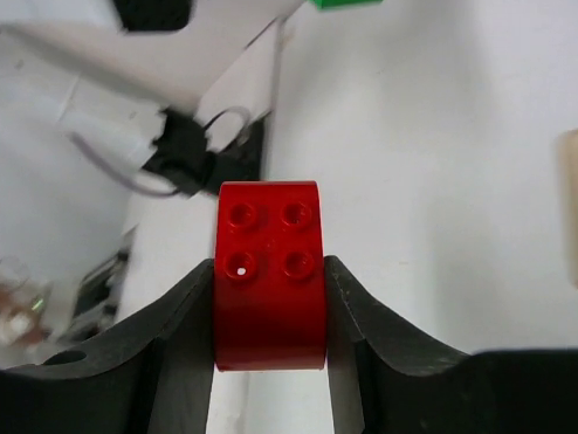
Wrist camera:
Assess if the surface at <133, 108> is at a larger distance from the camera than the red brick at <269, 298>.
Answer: Yep
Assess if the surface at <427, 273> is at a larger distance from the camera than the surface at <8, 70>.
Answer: Nope
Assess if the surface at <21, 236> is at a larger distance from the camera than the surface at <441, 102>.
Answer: Yep
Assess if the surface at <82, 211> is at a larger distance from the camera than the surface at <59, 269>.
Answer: Nope
